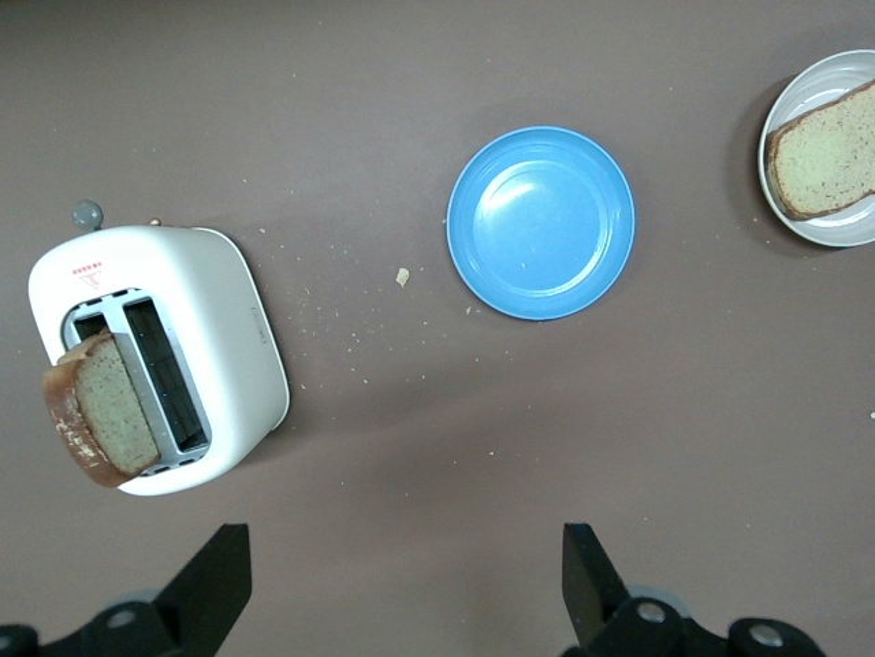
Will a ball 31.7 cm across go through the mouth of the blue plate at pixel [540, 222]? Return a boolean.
false
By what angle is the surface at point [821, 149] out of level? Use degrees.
1
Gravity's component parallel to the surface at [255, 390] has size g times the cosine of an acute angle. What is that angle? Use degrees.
0
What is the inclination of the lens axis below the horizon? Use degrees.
82
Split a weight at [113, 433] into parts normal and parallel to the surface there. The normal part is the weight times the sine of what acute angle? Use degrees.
5
